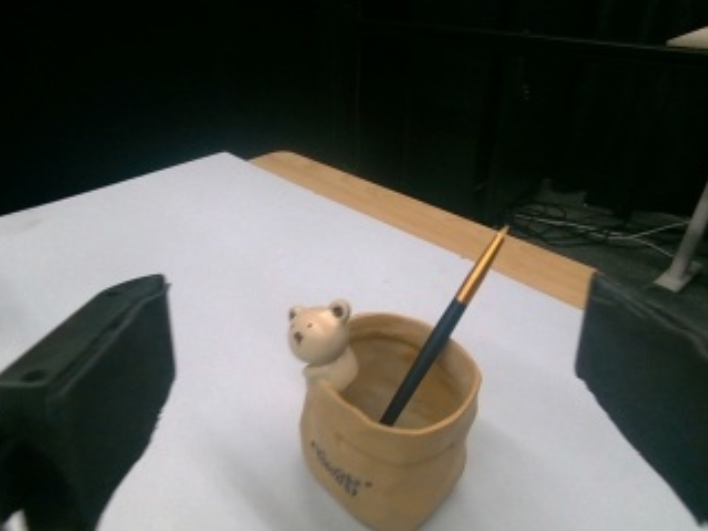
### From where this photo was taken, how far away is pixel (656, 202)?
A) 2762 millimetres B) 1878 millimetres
B)

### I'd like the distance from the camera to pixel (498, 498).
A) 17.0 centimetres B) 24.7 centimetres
B)

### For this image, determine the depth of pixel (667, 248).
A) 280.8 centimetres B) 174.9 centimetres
B)

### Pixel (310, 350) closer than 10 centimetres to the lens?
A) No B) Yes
A)

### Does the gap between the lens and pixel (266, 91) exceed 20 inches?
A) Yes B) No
A)

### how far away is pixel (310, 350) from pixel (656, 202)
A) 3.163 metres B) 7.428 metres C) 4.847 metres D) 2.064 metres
D)

